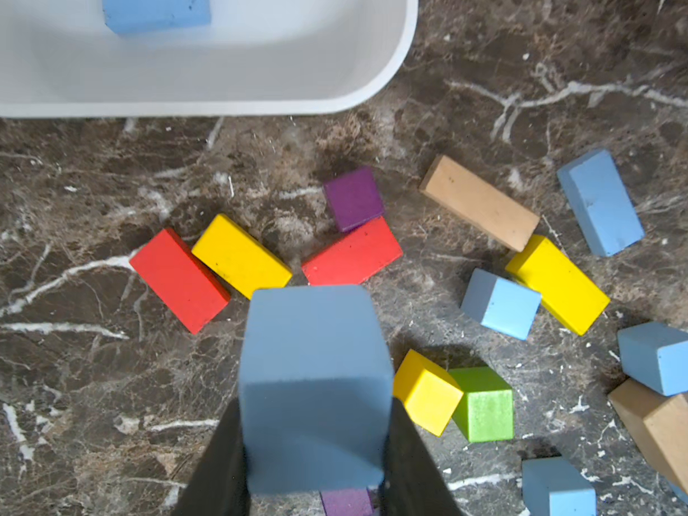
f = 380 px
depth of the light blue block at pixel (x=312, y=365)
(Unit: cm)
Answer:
7.4 cm or so.
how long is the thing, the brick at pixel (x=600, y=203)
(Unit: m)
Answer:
Roughly 0.064 m.
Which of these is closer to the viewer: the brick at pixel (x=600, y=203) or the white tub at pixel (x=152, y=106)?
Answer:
The white tub, it seems.
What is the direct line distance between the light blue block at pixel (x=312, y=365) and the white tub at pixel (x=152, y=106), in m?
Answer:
0.150 m or so.
